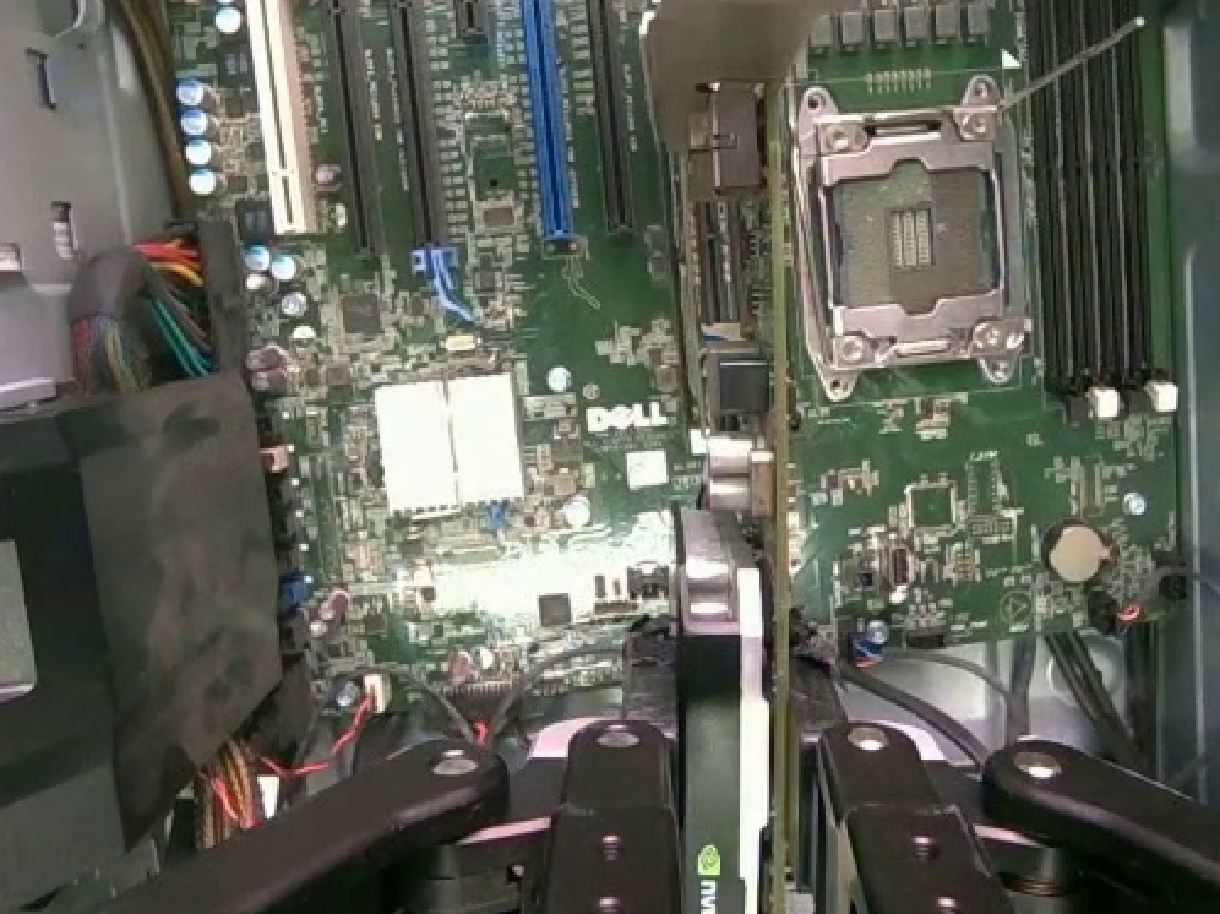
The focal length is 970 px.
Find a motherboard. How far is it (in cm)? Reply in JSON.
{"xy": [515, 327], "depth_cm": 31.7}
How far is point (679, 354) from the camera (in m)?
0.321
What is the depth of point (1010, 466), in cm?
33.3
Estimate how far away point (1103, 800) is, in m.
0.094
